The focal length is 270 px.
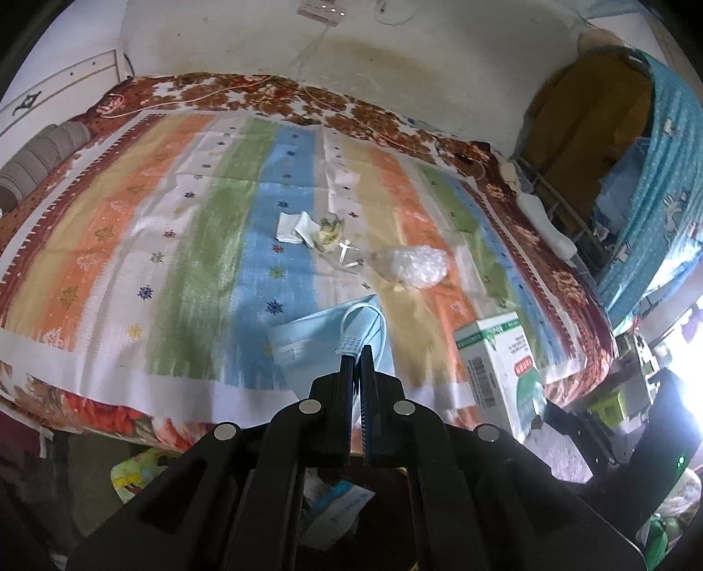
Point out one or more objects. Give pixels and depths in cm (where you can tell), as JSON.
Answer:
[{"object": "crumpled white tissue", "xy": [294, 229], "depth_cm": 42.6}, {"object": "striped bedsheet", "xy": [175, 229], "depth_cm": 35.8}, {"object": "pale blue face mask", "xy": [307, 346]}, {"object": "yellowish scrap", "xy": [330, 231], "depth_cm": 45.5}]

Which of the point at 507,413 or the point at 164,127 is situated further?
the point at 164,127

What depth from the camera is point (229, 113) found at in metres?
0.675

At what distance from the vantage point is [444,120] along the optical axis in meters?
1.082

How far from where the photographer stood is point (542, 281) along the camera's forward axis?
0.704 meters

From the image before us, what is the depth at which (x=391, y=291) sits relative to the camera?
1.453 feet

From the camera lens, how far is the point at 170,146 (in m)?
0.487

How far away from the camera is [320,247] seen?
44.1 cm

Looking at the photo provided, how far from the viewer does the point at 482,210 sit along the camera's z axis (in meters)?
0.854

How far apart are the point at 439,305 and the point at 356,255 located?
6.67 inches

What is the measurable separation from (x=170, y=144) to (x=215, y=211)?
33.5cm

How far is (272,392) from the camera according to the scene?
27.8 cm

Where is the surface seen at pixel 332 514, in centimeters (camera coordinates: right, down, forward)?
(-4.0, 38.4, 34.2)

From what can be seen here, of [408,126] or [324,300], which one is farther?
[408,126]

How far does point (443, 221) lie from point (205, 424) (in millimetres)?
685

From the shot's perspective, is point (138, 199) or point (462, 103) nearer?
point (138, 199)

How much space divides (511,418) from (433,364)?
0.230m

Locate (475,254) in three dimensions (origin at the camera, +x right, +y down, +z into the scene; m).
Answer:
(0.303, -0.090, 0.633)
